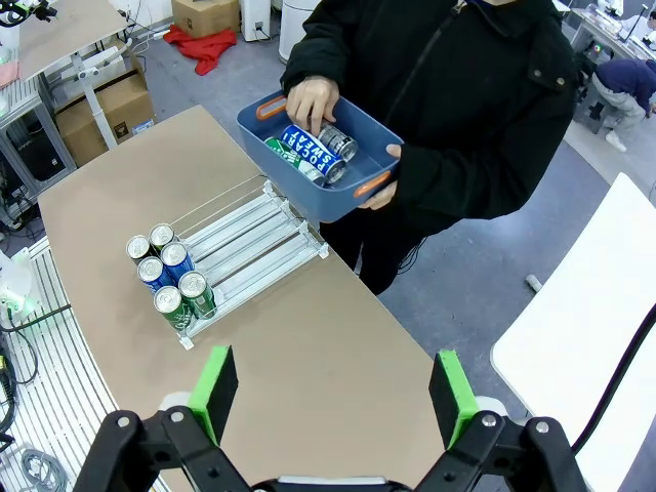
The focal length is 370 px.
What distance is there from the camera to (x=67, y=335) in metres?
0.805

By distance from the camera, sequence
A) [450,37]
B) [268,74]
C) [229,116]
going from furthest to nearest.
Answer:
[268,74], [229,116], [450,37]

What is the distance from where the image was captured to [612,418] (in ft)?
2.302

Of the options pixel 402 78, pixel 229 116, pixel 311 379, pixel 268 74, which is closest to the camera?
pixel 402 78

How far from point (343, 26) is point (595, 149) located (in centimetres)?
319.2

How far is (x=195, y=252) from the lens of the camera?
81.3 centimetres

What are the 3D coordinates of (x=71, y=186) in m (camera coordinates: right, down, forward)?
(-0.744, -0.205, 0.878)

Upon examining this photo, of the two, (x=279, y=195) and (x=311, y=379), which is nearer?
(x=311, y=379)

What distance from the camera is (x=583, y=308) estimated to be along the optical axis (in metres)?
0.850

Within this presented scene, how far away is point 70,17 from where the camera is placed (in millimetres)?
1415

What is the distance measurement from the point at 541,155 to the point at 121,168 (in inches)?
40.85

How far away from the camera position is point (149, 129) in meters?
0.995

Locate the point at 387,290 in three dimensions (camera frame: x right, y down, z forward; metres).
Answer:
(0.305, 0.171, 1.807)

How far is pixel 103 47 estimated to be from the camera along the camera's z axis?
223.1 centimetres

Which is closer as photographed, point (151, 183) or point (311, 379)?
point (311, 379)

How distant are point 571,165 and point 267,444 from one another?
300.2cm

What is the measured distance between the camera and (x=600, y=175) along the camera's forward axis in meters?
2.485

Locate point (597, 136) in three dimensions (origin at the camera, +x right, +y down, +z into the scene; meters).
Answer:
(2.653, -1.172, 2.779)

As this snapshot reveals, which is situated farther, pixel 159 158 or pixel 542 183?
pixel 542 183

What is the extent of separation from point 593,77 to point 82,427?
412.2cm

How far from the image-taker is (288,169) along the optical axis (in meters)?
0.580

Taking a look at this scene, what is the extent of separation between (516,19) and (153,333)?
0.910m

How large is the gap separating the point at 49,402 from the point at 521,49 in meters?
1.296
